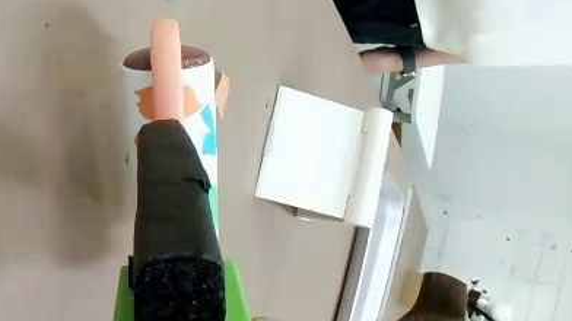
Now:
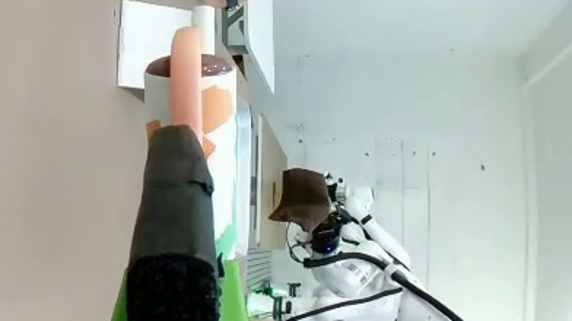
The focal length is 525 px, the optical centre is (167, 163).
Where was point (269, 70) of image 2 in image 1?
[429, 144]
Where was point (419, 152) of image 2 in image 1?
[562, 246]
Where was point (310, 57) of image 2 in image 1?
[468, 125]
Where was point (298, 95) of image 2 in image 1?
[450, 164]
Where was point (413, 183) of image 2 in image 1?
[550, 277]
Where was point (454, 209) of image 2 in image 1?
out of view
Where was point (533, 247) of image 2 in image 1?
out of view
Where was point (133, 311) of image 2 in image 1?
on the gripper
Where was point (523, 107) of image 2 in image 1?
out of view
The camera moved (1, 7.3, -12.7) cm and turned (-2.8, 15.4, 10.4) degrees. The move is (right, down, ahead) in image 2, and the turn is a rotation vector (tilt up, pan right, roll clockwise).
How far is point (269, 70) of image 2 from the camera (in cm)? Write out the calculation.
In image 1: (429, 144)
Lens distortion: too large to triangulate
Depth by eye ≈ 187.4 cm
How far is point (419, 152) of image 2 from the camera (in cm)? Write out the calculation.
In image 1: (562, 246)
Lens distortion: too large to triangulate
Depth by eye ≈ 379.8 cm
